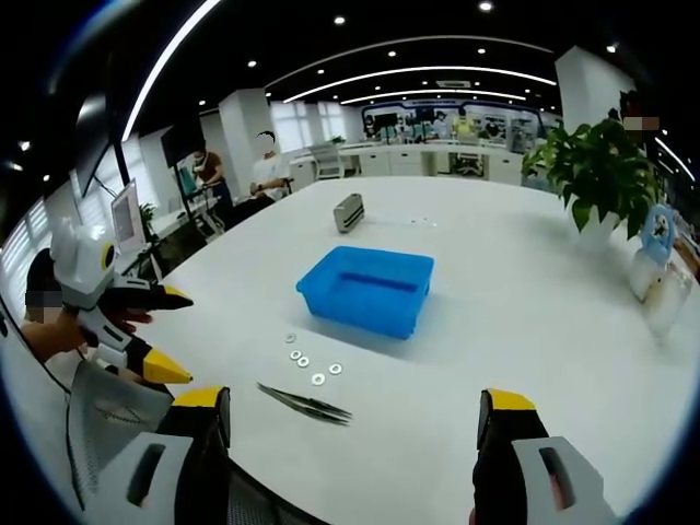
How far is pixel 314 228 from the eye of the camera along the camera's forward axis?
62.1 cm

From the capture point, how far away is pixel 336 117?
4872 millimetres

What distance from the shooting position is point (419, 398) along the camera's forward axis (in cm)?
20.9

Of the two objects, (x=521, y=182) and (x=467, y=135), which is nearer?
(x=521, y=182)

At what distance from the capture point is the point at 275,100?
3630 millimetres

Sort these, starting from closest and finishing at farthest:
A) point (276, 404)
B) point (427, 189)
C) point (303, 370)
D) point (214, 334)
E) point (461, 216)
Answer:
point (276, 404)
point (303, 370)
point (214, 334)
point (461, 216)
point (427, 189)

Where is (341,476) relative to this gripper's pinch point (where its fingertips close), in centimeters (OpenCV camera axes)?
(-1.4, 11.9, 2.7)

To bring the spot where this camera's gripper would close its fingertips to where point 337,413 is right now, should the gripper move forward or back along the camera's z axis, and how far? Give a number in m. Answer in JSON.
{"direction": "forward", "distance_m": 0.084}

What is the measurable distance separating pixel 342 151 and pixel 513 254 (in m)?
2.881

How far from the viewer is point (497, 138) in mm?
3296

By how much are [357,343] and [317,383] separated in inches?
2.80

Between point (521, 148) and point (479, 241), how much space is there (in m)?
2.680

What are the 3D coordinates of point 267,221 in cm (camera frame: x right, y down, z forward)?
(-30.4, -20.0, 76.5)

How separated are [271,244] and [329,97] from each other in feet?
19.092

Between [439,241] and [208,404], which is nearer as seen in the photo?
[208,404]

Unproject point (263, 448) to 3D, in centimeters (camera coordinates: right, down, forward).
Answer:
(-9.4, 17.9, 17.8)

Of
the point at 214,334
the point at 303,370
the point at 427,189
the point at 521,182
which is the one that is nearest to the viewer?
the point at 303,370

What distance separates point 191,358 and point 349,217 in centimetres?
45.4

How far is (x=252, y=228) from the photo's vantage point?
745mm

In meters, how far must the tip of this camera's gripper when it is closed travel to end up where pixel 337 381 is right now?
0.132

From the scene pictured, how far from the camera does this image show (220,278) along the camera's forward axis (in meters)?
0.489

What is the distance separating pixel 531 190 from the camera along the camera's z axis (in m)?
0.697

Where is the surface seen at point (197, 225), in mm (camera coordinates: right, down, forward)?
(-1458, -486, 1771)

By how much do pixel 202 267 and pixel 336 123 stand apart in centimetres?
585.4

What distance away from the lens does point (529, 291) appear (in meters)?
0.293

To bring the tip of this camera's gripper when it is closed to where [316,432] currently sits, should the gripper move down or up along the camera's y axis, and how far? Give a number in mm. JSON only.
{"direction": "down", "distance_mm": 95}

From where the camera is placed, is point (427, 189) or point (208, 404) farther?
point (427, 189)
